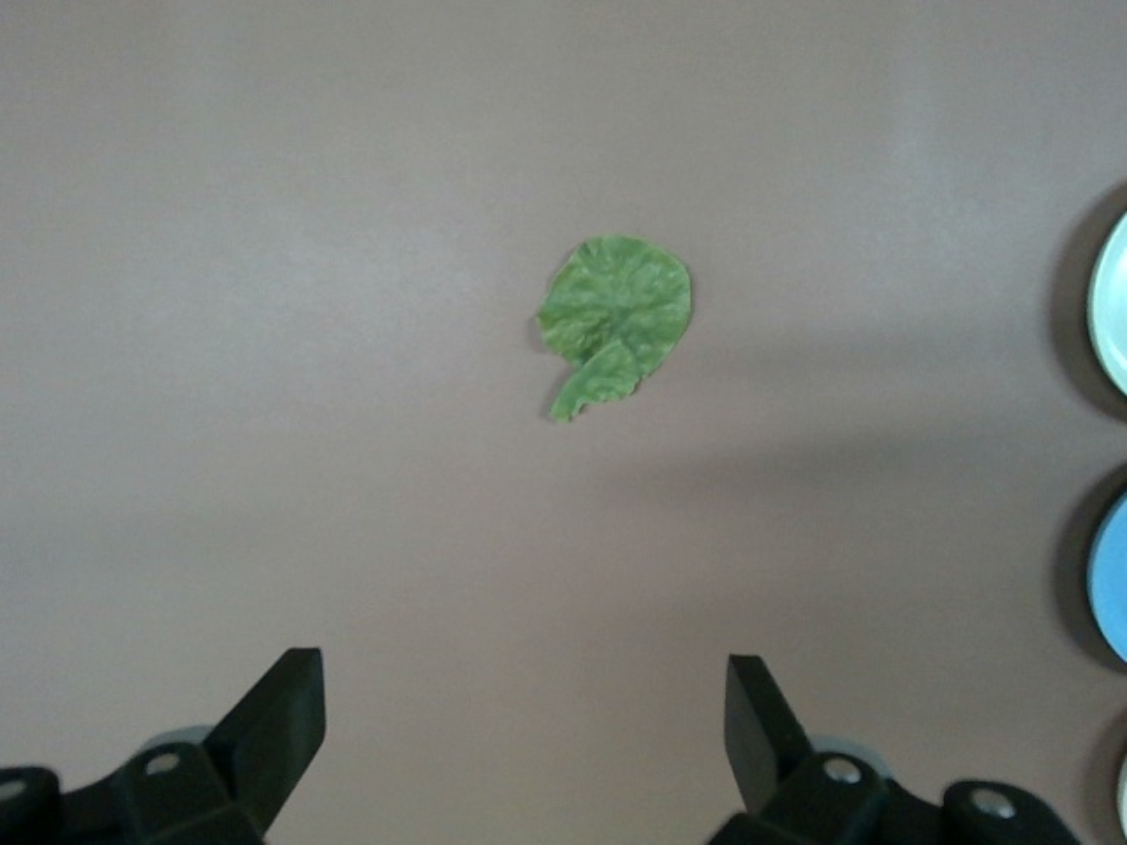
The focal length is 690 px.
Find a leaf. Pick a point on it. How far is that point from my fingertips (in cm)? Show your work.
Where the fingertips would meet: at (526, 688), depth ≈ 16.4 cm
Leaf: at (617, 308), depth ≈ 51.7 cm
Ahead = object depth − fingertip depth = 51.7 − 16.4 = 35.3 cm
Right of the fingertips ≈ 4.7 cm
Down from the fingertips ≈ -15.4 cm
Straight-line distance = √(ahead² + right² + down²) = √(35.3² + 4.7² + (-15.4)²) = 38.8 cm
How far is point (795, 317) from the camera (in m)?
0.522
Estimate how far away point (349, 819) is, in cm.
58.8
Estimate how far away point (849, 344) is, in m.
0.525
